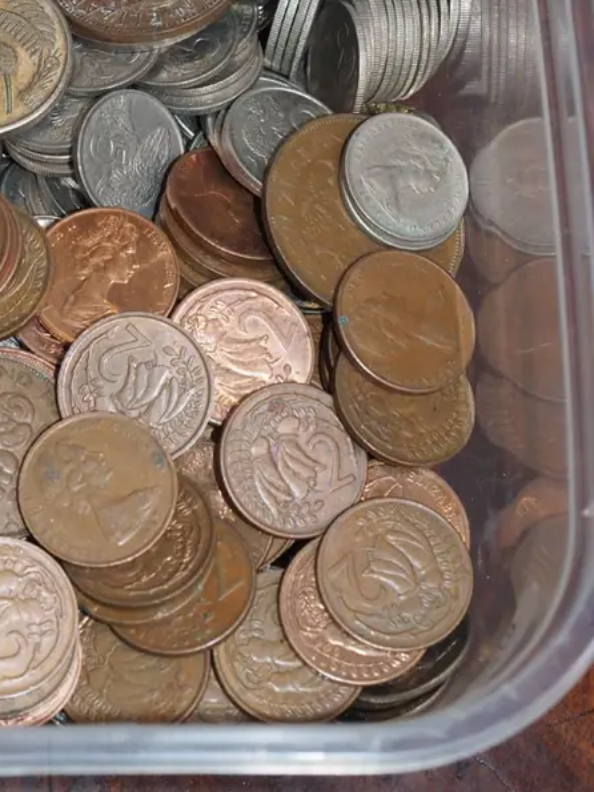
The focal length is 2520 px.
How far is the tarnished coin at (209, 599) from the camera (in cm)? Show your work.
Opposite edges: (132, 647), (242, 537)
Physical span ≈ 2.1 cm
Span in pixels = √((242 - 132)² + (647 - 537)²) = 156 px
Distance = focal length · physical span / span in pixels = 2520 · 2.1 / 156 = 33.9 cm
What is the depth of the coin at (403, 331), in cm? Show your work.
Opposite edges: (405, 252), (405, 394)
Physical span ≈ 2.0 cm
Span in pixels = 394 - 252 = 142 px
Distance = focal length · physical span / span in pixels = 2520 · 2.0 / 142 = 35.5 cm
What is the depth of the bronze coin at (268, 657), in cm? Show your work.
Opposite edges: (259, 575), (348, 707)
Physical span ≈ 2.1 cm
Span in pixels = √((348 - 259)² + (707 - 575)²) = 159 px
Distance = focal length · physical span / span in pixels = 2520 · 2.1 / 159 = 33.3 cm
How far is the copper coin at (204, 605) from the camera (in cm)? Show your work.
Opposite edges: (243, 538), (133, 648)
Physical span ≈ 2.1 cm
Span in pixels = √((243 - 133)² + (648 - 538)²) = 156 px
Distance = focal length · physical span / span in pixels = 2520 · 2.1 / 156 = 33.9 cm
